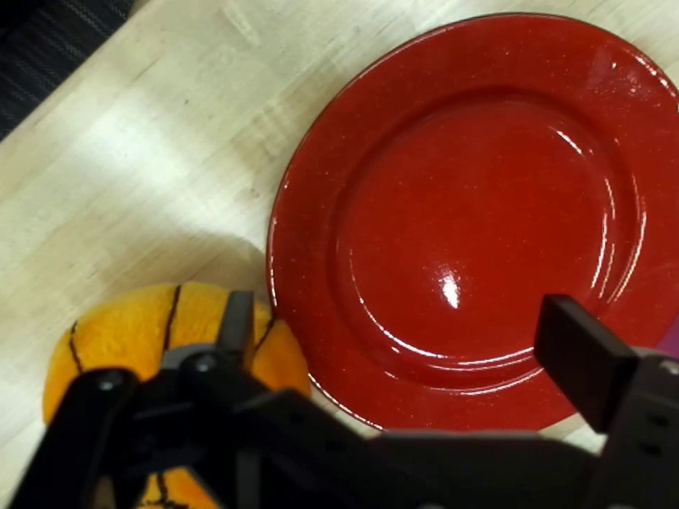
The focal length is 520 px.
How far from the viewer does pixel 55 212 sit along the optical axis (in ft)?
0.96

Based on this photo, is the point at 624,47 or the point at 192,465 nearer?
the point at 192,465

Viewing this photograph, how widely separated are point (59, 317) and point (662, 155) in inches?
14.78

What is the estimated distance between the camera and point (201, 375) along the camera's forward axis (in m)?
0.11

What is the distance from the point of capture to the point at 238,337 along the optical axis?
125mm

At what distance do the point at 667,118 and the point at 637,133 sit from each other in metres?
0.02

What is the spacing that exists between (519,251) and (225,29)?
8.66 inches

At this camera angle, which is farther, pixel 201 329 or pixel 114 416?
pixel 201 329

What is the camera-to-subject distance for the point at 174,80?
280 millimetres

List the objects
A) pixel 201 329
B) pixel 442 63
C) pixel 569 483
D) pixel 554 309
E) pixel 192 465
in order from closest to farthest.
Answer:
pixel 569 483, pixel 192 465, pixel 554 309, pixel 201 329, pixel 442 63

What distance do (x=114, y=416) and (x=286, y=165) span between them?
0.750 feet

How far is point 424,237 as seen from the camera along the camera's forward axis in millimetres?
324

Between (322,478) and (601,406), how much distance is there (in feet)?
0.29

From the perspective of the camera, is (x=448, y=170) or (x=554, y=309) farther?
(x=448, y=170)

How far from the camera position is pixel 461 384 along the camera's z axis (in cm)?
34.9

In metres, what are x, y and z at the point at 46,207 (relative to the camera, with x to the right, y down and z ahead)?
(-0.170, -0.027, 0.290)

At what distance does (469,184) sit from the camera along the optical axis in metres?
0.32

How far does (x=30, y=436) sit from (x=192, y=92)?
0.823ft

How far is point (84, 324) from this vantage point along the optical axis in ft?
0.81

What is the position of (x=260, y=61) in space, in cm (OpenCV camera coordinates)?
(-4.4, -10.7, 28.5)

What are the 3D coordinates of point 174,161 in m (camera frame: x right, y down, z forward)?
(-0.095, -0.054, 0.294)

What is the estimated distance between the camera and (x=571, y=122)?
31.3cm

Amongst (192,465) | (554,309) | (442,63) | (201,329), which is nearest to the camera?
(192,465)
